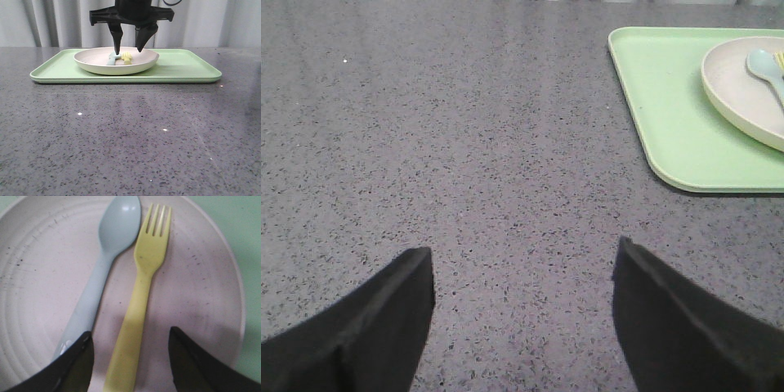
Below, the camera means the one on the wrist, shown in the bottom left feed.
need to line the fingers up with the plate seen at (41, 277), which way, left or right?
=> left
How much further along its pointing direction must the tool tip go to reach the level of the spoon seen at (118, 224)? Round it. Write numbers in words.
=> eight centimetres
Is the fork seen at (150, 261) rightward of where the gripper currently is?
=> yes
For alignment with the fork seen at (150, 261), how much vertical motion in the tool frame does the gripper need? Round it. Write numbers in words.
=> three centimetres up
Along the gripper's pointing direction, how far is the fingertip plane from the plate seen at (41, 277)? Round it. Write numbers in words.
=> six centimetres
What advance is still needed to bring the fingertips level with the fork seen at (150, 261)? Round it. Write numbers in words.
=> six centimetres
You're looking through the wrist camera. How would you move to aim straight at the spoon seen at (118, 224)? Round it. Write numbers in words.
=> one centimetre to the left, six centimetres up
